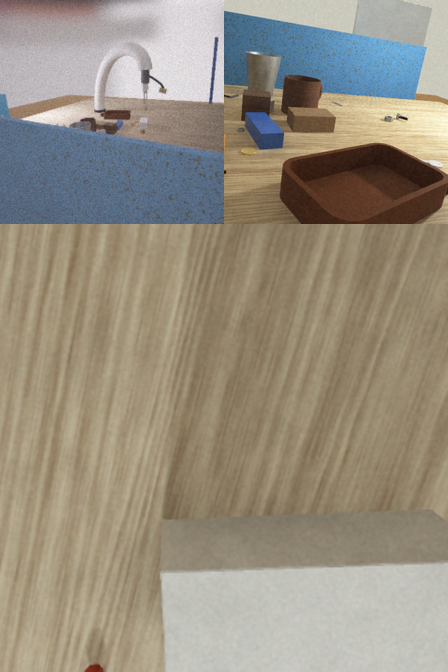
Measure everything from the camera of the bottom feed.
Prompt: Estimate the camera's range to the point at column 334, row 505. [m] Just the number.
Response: 0.199

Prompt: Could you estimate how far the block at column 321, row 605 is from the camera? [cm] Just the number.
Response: 16.3

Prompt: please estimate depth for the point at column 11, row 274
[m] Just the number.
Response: 0.169

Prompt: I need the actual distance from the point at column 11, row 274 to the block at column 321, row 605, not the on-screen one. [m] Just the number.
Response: 0.136

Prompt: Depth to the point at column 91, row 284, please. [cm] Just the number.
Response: 17.3

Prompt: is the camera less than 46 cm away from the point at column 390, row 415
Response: yes

